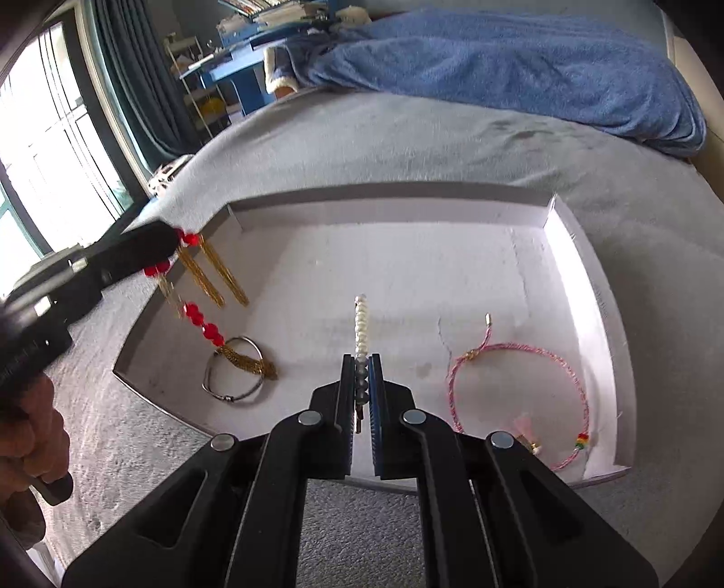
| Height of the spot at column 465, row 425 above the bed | 0.0 cm |
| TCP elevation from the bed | 1.8 cm |
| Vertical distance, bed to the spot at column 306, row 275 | 0.0 cm |
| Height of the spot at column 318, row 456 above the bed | 6.3 cm |
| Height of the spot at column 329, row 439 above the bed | 6.1 cm |
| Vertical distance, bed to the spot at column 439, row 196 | 2.8 cm |
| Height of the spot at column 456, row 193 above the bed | 3.1 cm |
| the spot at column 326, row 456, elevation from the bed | 6.3 cm |
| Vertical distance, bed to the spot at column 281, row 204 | 2.4 cm |
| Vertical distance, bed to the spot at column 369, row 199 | 2.5 cm |
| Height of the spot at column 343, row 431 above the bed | 5.9 cm |
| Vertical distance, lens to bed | 13.9 cm |
